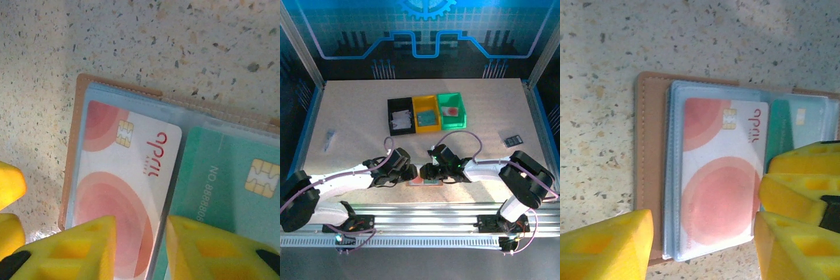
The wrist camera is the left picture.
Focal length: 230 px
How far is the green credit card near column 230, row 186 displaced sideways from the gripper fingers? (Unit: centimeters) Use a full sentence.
Taken left-right from the claw, the green credit card near column 230, row 186 is located 3.0cm right.
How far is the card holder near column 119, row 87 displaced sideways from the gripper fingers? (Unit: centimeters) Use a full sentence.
Taken left-right from the claw, the card holder near column 119, row 87 is located 1.1cm left.
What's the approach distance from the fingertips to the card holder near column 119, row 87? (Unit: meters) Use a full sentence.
Ignoring sideways offset, the card holder near column 119, row 87 is ahead of the fingertips along the approach axis by 0.051m.
